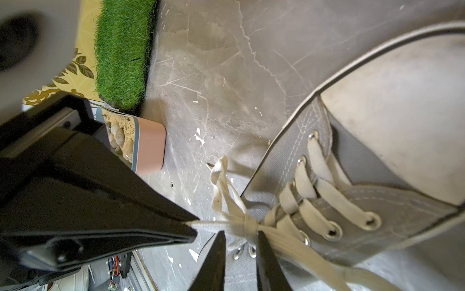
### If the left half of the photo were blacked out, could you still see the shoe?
yes

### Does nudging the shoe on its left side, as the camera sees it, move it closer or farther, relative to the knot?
farther

